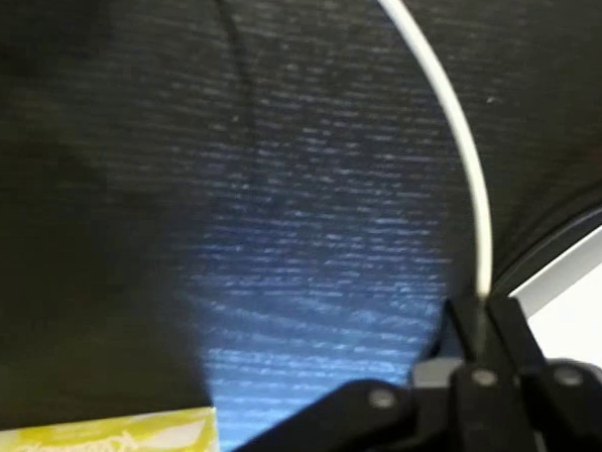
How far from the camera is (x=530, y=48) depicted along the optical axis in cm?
26.0

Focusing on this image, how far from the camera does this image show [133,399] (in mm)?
304

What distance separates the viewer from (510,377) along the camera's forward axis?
0.129 metres

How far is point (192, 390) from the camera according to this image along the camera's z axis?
309mm

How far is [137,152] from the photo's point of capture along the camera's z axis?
251mm

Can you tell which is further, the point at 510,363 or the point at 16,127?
the point at 16,127

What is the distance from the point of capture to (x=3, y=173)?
0.245m

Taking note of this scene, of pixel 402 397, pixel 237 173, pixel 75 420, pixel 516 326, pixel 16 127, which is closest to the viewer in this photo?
pixel 402 397

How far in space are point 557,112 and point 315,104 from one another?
0.094 meters

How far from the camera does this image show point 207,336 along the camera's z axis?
0.295 metres

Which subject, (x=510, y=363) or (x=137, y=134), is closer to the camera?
(x=510, y=363)

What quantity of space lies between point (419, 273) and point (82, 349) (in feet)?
0.446

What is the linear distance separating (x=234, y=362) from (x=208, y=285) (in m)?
0.042

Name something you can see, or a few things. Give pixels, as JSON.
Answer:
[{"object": "thin white cable", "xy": [448, 99]}]

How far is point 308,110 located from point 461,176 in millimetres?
67

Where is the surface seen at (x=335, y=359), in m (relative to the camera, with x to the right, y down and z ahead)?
(0.015, 0.058, 0.317)

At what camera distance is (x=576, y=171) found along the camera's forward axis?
0.957ft

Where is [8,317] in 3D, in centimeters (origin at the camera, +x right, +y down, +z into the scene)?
(-10.5, 3.3, 27.2)
